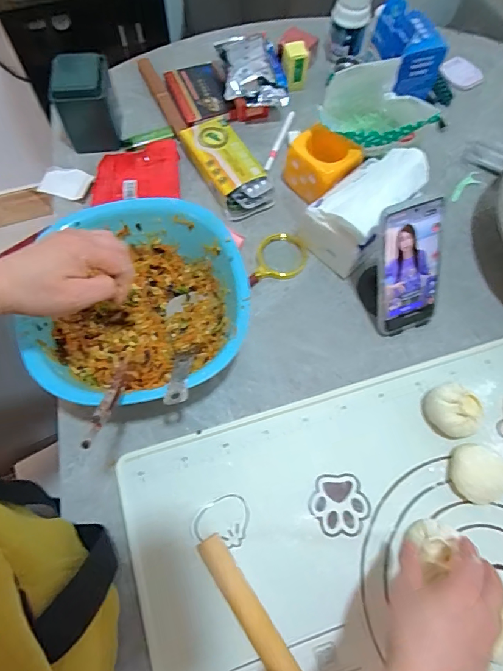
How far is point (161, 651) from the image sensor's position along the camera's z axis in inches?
16.55

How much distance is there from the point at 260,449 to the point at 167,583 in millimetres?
167

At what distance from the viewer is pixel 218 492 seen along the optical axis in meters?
0.48

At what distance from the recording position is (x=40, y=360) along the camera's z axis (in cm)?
44.9

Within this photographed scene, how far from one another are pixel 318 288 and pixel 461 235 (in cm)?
24.4

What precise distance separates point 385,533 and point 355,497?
0.05 meters

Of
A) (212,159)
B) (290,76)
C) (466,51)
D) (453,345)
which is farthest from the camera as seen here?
(466,51)

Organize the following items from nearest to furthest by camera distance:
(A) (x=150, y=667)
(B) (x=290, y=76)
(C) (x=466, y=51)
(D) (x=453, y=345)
(A) (x=150, y=667), (D) (x=453, y=345), (B) (x=290, y=76), (C) (x=466, y=51)

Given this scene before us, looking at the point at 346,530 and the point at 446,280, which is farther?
the point at 446,280

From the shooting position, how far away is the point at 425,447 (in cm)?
51.1

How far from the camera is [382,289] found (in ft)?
1.70

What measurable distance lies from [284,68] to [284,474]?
659 mm

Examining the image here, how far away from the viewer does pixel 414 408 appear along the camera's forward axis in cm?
52.7

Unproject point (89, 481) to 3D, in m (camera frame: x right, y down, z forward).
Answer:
(-0.183, 0.165, 0.484)

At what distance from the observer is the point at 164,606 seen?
0.43 metres

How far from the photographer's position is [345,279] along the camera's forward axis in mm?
601

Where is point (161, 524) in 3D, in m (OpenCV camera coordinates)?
(-0.098, 0.206, 0.466)

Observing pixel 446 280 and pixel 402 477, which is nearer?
pixel 402 477

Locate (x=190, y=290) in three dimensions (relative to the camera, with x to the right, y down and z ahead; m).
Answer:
(-0.080, -0.059, 0.563)

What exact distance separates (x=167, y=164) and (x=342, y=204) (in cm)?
28.2

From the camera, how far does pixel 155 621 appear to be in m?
0.43

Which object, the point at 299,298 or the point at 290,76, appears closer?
the point at 299,298

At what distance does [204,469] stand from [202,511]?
4.4 cm
